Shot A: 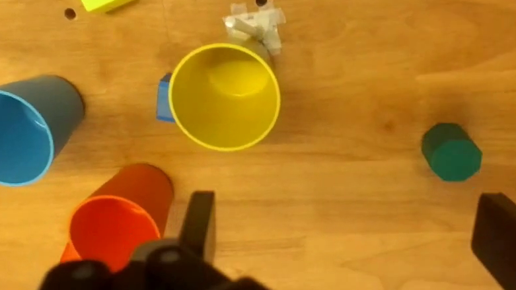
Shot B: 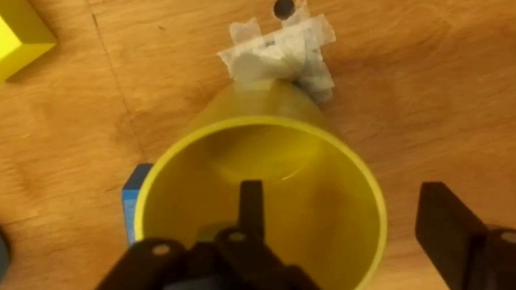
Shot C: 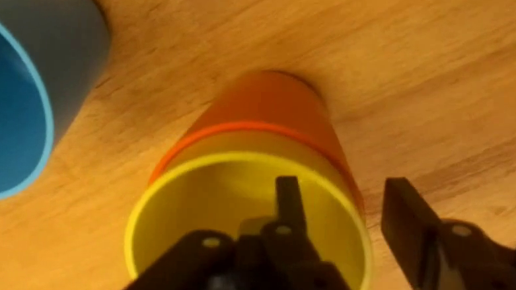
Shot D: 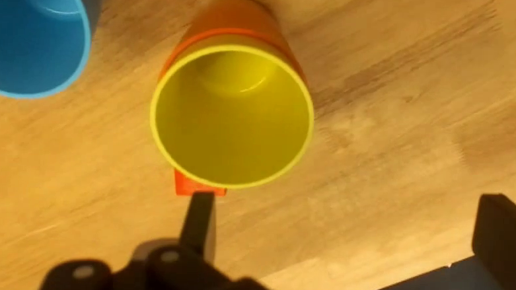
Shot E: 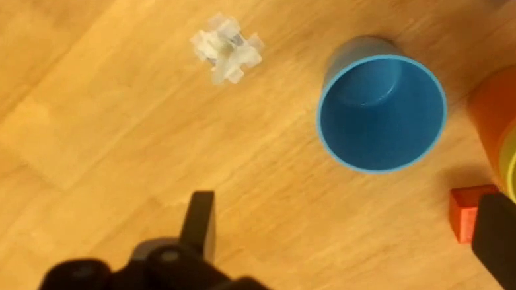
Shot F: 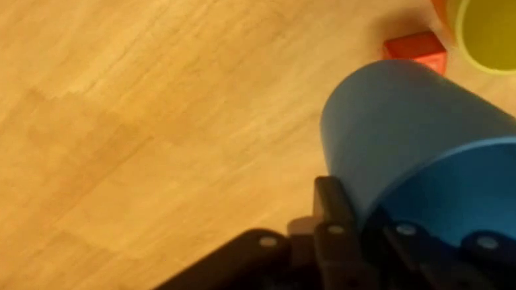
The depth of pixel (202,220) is forty-eight centimetres.
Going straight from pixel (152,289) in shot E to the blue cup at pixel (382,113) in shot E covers twenty-eight centimetres.
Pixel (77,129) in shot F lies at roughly thirty-eight centimetres from the camera.
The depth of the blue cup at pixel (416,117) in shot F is fifteen centimetres.
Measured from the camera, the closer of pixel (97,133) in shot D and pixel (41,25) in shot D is pixel (41,25) in shot D.
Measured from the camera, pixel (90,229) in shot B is twenty-five centimetres away.
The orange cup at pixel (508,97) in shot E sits thirty-two centimetres from the camera.
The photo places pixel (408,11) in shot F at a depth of thirty-four centimetres.
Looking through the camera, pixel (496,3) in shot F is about twenty-eight centimetres away.
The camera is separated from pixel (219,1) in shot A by thirty-nine centimetres.
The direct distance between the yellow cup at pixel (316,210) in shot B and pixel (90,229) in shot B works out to twelve centimetres.
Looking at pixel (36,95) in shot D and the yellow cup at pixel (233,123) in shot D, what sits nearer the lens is pixel (36,95) in shot D.
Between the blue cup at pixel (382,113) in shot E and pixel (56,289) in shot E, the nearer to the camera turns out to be pixel (56,289) in shot E.
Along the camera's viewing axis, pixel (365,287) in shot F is ten centimetres out.
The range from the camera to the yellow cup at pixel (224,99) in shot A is forty-one centimetres.
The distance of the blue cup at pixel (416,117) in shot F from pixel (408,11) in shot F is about twenty-one centimetres.
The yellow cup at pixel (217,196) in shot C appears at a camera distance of twenty-two centimetres.
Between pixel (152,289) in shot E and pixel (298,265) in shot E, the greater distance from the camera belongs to pixel (298,265) in shot E.
